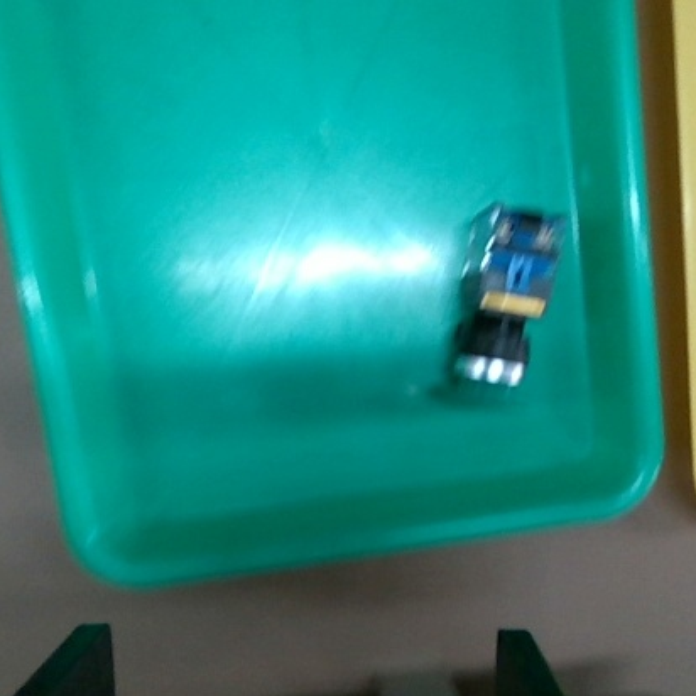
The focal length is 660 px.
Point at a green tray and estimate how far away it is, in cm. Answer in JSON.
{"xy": [245, 184], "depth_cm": 27.5}
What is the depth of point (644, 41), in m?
0.266
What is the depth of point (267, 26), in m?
0.266
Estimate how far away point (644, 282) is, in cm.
26.5
